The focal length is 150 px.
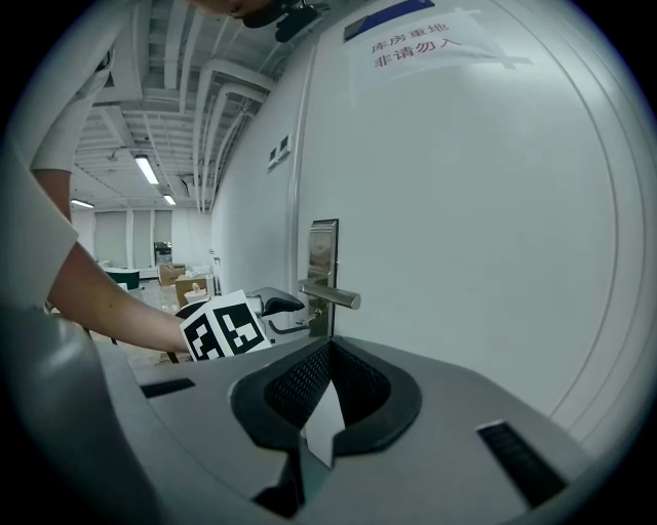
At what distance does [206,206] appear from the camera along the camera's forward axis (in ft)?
12.642

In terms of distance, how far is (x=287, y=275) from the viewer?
496 millimetres

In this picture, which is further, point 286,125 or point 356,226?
point 286,125

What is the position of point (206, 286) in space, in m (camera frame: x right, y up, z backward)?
(-2.401, -0.519, -2.510)

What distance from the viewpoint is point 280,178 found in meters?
0.562

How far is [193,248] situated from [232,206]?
13.596 feet

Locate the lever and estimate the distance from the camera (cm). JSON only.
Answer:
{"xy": [334, 296], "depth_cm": 22.0}

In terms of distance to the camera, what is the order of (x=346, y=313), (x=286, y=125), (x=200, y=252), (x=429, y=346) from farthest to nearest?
1. (x=200, y=252)
2. (x=286, y=125)
3. (x=346, y=313)
4. (x=429, y=346)

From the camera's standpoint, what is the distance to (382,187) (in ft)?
0.727

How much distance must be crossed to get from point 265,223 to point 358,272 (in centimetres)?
58.2

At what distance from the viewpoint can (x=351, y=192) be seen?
26.1 centimetres

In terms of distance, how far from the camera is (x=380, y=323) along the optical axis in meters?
0.237

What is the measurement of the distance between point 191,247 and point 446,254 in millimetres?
5764

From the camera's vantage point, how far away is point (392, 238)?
218 millimetres

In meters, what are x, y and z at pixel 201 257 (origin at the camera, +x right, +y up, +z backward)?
(-4.013, 0.064, -3.998)

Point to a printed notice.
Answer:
(412,46)

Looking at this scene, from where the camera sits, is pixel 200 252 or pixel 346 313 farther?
pixel 200 252

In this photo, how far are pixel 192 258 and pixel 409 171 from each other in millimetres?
5690

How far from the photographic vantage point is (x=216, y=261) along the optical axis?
2.759 m

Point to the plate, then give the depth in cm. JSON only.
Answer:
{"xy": [322, 246], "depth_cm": 30.4}
